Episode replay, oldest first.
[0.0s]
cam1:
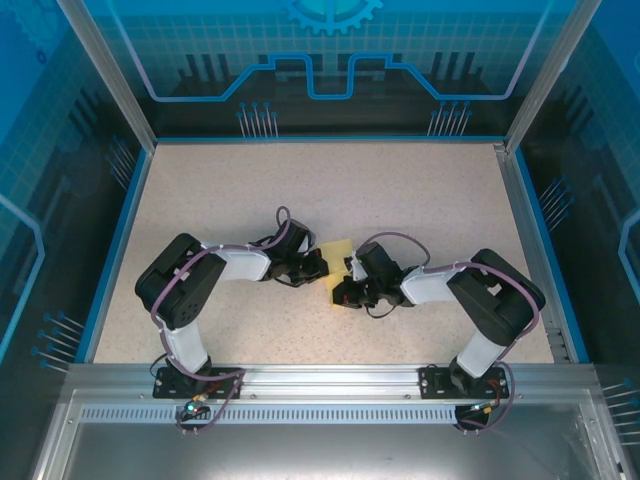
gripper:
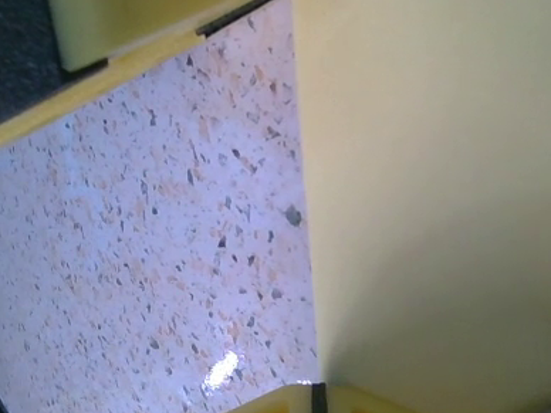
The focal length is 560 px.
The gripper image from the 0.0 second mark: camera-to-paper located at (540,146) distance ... 5.8 cm
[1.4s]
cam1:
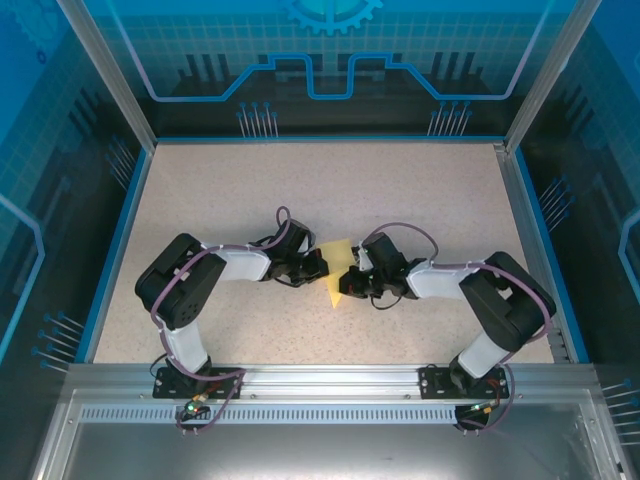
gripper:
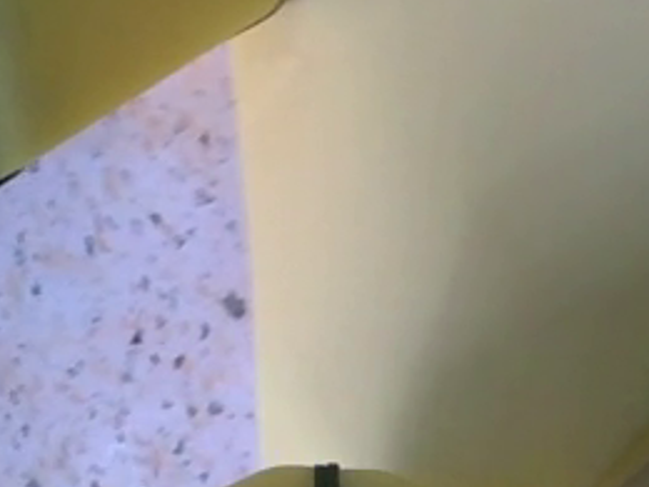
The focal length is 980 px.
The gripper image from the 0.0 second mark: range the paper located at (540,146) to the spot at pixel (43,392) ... 23.7 cm
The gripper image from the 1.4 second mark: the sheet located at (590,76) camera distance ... 8.3 cm
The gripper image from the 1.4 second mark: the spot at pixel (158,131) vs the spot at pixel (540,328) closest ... the spot at pixel (540,328)
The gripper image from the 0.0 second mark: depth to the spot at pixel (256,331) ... 10.8 cm
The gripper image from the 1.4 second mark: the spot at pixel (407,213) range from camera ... 10.1 cm
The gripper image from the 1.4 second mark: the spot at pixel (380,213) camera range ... 10.3 cm
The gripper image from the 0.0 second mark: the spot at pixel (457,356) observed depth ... 7.1 cm
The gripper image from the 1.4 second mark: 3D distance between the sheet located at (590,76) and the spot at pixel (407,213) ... 2.5 cm
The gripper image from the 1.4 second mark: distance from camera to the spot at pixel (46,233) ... 15.1 cm
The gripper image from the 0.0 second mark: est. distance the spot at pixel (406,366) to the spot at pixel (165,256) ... 6.9 cm
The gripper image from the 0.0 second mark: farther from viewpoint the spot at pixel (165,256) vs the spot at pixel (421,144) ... the spot at pixel (165,256)
